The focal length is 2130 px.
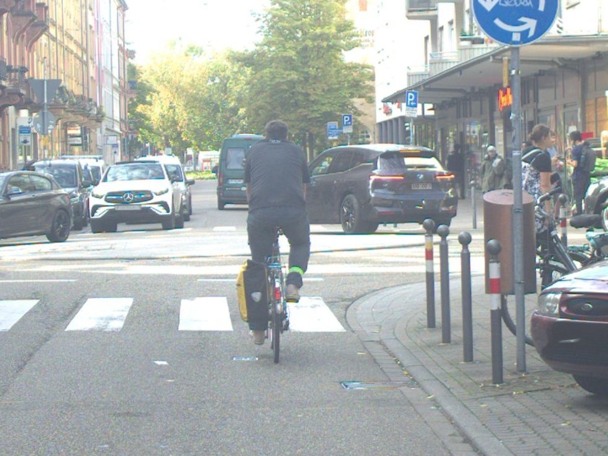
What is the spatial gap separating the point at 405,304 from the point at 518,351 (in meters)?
5.63

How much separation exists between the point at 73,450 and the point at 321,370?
4.43 m

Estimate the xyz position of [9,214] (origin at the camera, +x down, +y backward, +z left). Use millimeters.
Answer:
(-241, -38552, 5349)

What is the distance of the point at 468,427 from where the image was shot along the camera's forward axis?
489 inches

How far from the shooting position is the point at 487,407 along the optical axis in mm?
13399

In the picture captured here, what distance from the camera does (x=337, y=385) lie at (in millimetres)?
14801

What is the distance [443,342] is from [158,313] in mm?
4356

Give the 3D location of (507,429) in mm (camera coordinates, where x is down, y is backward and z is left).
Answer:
(1137, -12205, -1154)

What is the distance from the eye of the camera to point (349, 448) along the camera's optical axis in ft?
37.8

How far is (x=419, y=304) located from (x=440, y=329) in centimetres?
321

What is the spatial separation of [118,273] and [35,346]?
31.4ft

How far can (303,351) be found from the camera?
1727 centimetres

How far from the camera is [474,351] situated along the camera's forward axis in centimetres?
1666

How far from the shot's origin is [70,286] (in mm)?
24989

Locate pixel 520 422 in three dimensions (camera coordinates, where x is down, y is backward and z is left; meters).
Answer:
(1.12, -12.51, -1.26)

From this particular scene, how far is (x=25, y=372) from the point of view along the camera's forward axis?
15.5m

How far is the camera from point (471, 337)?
17761 mm
